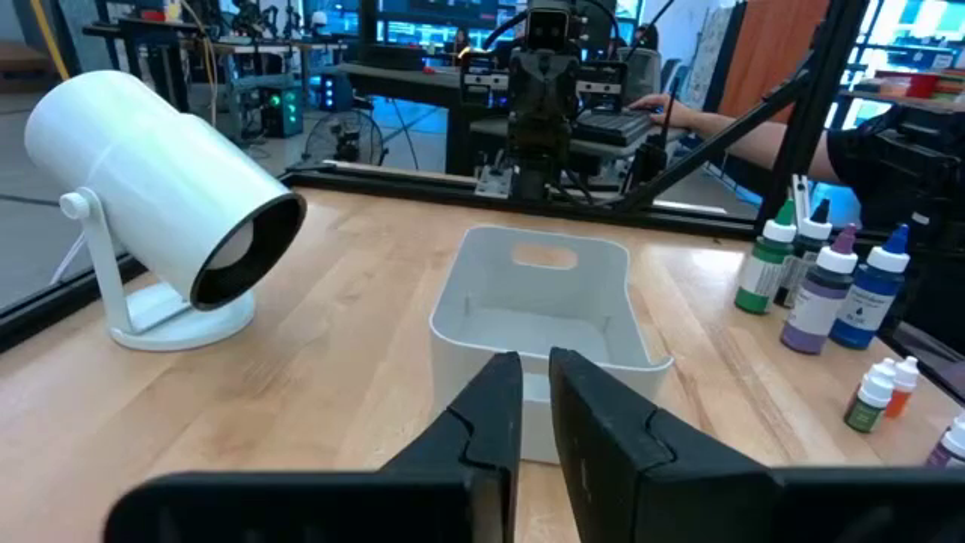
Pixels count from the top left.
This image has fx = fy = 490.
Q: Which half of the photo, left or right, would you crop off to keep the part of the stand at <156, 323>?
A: Right.
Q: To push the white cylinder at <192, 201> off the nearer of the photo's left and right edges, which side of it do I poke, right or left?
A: Right.
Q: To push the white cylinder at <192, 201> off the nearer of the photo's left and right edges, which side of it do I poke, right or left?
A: Right.
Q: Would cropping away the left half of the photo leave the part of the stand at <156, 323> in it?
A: No.
